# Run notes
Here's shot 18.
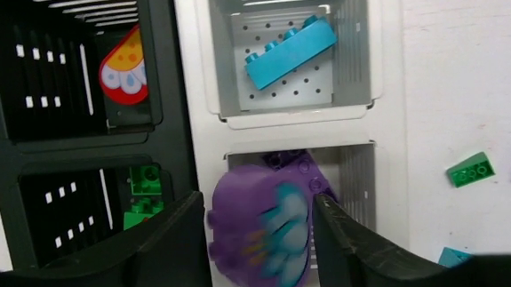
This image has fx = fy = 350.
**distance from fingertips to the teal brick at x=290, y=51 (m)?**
Approx. 0.128 m.

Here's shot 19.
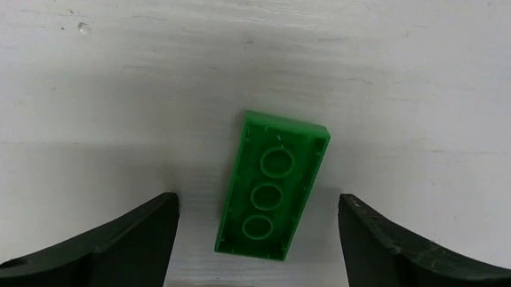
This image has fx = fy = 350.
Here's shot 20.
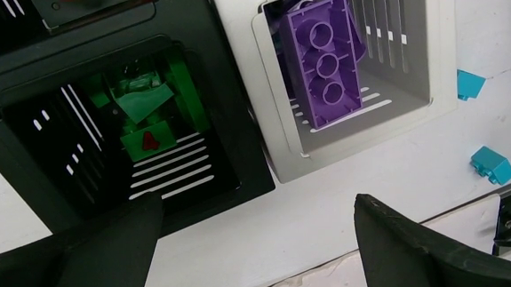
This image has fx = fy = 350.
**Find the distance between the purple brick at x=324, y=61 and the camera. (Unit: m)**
Approx. 0.187 m.

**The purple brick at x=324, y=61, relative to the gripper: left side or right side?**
Right.

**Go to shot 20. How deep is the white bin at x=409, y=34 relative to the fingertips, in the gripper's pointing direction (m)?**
Approx. 0.081 m.

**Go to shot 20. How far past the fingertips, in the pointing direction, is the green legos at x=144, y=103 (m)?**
Approx. 0.086 m.

